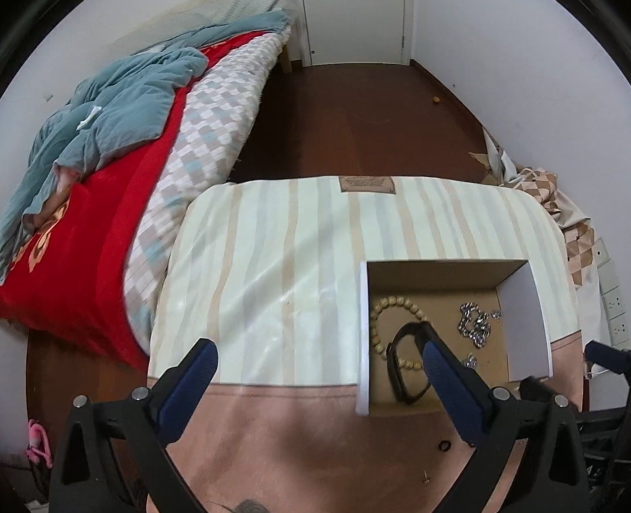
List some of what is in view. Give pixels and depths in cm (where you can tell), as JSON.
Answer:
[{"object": "open cardboard box", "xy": [363, 337], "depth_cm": 17.2}, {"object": "black watch", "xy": [403, 370], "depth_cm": 21.6}, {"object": "wooden bead bracelet", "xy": [393, 307]}, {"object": "thick silver chain", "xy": [476, 325]}, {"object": "bed", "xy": [114, 162]}]

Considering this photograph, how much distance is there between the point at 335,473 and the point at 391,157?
1105 millimetres

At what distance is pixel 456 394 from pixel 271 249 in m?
0.252

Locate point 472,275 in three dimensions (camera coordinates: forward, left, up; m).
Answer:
(0.214, -0.156, -0.017)

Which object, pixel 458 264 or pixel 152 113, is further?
pixel 152 113

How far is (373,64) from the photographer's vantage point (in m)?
1.662

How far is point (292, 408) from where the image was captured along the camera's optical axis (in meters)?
0.209

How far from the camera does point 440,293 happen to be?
24.9 centimetres

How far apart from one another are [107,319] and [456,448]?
0.452m

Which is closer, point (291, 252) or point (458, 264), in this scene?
point (458, 264)

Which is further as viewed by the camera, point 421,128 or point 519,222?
point 421,128

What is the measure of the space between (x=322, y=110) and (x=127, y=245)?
1316mm

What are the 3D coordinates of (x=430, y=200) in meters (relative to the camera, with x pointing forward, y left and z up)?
(0.312, -0.157, 0.079)

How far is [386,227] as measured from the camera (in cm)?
29.6

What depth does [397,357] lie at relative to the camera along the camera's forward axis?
8.78 inches

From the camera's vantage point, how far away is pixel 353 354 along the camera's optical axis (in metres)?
0.231

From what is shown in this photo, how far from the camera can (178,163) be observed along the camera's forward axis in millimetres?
378

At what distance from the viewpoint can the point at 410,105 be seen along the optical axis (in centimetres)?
125.4
